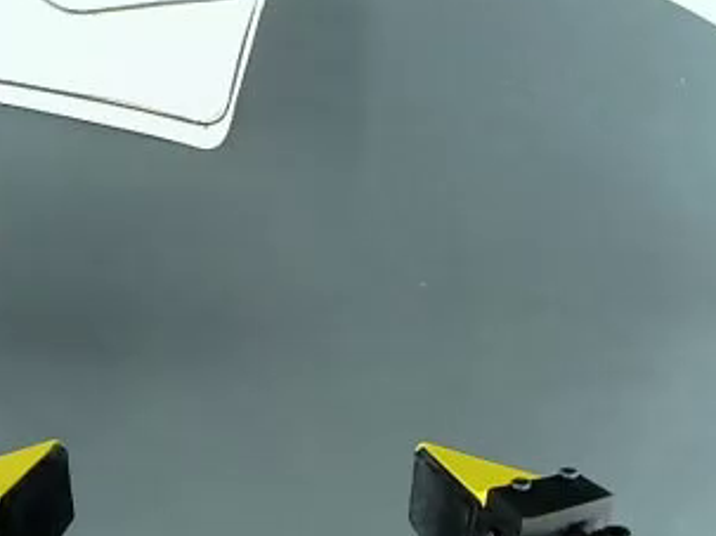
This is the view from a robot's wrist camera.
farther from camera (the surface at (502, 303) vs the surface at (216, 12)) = The surface at (502, 303)
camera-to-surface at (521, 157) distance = 357 mm
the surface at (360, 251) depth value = 328 mm
